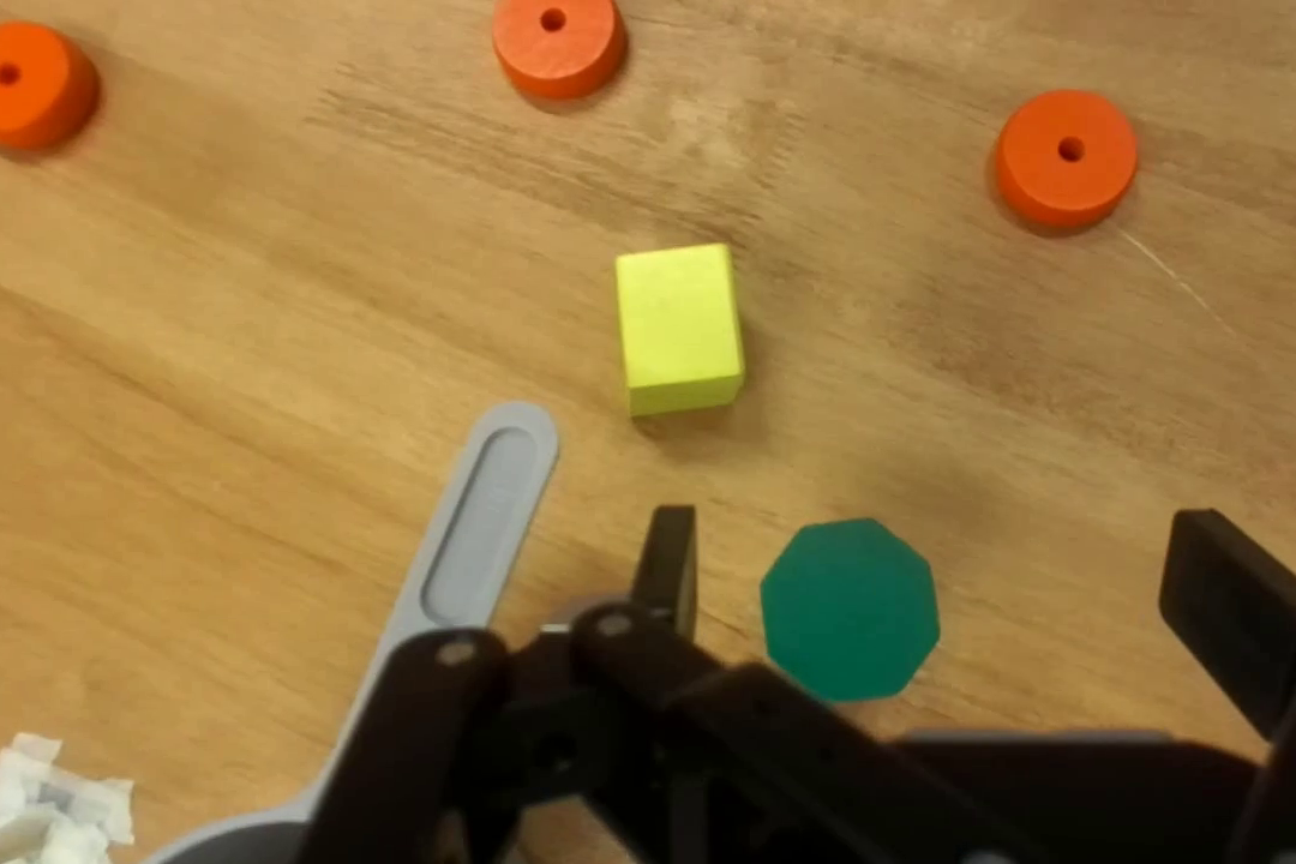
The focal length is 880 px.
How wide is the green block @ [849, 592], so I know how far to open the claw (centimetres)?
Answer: About 3.7 centimetres.
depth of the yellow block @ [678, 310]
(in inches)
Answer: About 8.3 inches.
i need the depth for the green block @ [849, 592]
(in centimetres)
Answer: About 18.7 centimetres.
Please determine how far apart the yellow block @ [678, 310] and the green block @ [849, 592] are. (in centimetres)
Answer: About 7.8 centimetres.
